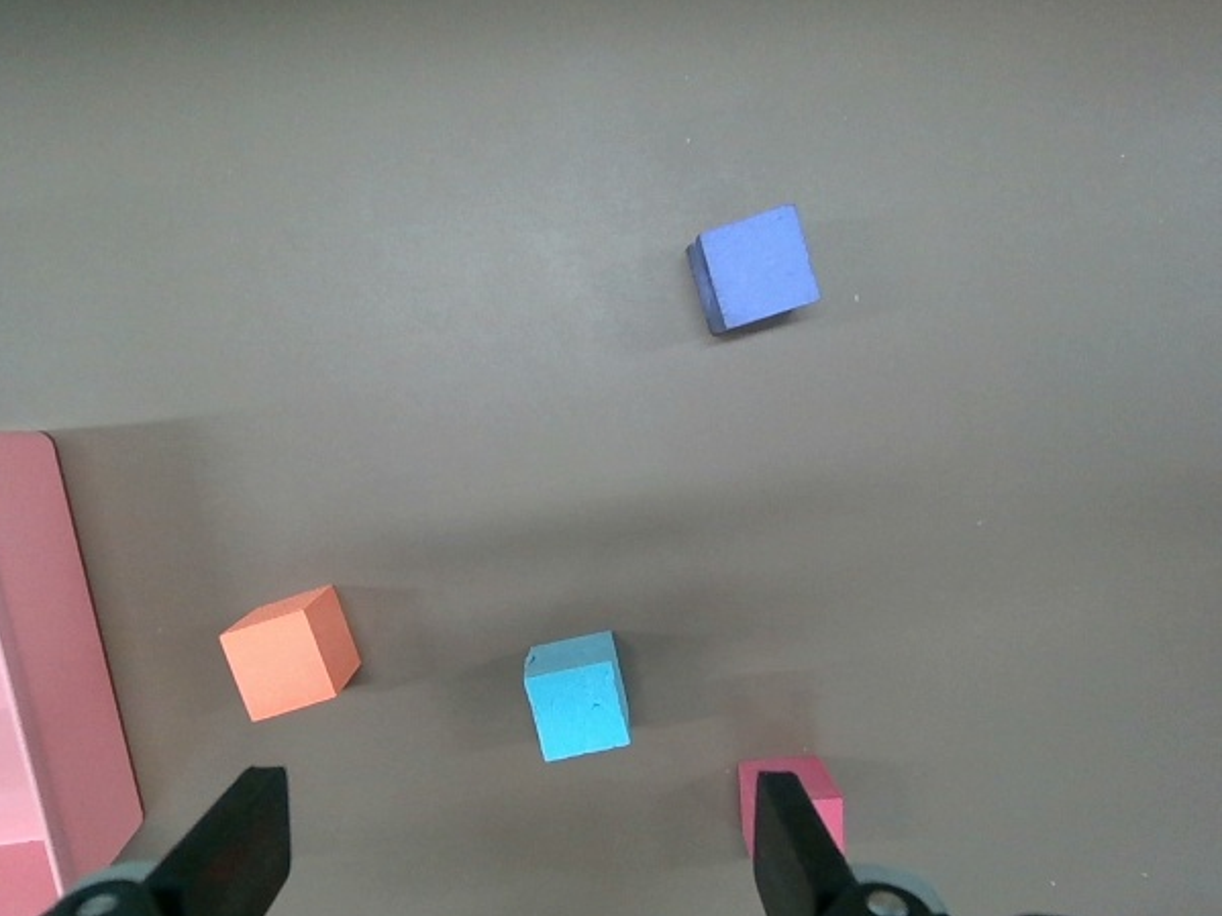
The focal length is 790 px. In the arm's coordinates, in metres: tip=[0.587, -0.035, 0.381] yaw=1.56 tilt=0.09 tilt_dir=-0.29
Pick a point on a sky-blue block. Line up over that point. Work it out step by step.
Sky-blue block: pixel (572, 676)
Where the gripper would land: (574, 482)
Gap right in the picture ~ -0.003 m
Gap up in the picture ~ -0.113 m
Picture right, in the arm's axes = (cos(yaw), sin(yaw)) = (cos(1.56), sin(1.56)) = (0.011, 1.000)
Picture up, in the arm's axes = (-sin(yaw), cos(yaw)) = (-1.000, 0.011)
Move = gap right * picture right + gap up * picture up = -0.003 * (0.011, 1.000) + (-0.113) * (-1.000, 0.011) = (0.113, -0.004) m
New position = tip + move = (0.587, -0.035) + (0.113, -0.004) = (0.700, -0.039) m
Distance to move = sqrt(0.113**2 + (-0.004)**2) = 0.113 m
Lined up already (within 0.02 m)? 0.113 >= 0.02, so no
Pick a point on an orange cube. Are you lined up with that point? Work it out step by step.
Orange cube: pixel (290, 653)
Where the gripper would land: (574, 482)
Gap right in the picture ~ -0.183 m
Gap up in the picture ~ -0.098 m
Picture right, in the arm's axes = (cos(yaw), sin(yaw)) = (cos(1.56), sin(1.56)) = (0.011, 1.000)
Picture up, in the arm's axes = (-sin(yaw), cos(yaw)) = (-1.000, 0.011)
Move = gap right * picture right + gap up * picture up = -0.183 * (0.011, 1.000) + (-0.098) * (-1.000, 0.011) = (0.096, -0.184) m
New position = tip + move = (0.587, -0.035) + (0.096, -0.184) = (0.683, -0.219) m
Distance to move = sqrt(0.096**2 + (-0.184)**2) = 0.208 m
Lined up (within 0.02 m)? 0.208 >= 0.02, so no
